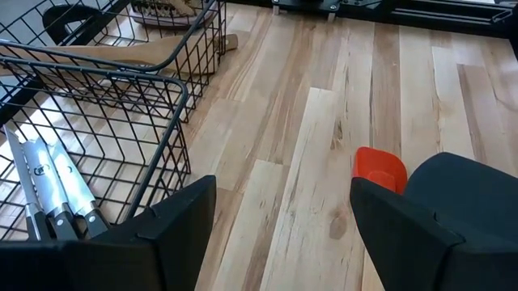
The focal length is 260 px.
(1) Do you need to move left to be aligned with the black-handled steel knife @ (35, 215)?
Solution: yes
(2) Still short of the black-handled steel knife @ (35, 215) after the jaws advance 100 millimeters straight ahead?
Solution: yes
